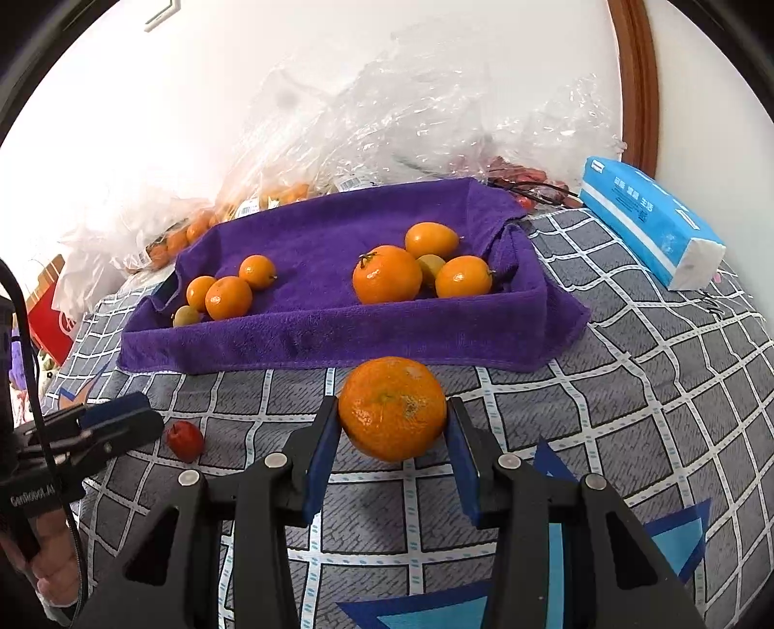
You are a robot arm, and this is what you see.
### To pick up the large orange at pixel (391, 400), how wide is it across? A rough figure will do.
4 centimeters.

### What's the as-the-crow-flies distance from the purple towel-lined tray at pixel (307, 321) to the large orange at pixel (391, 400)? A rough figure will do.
8 centimeters.

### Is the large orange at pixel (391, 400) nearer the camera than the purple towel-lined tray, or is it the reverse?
The large orange.

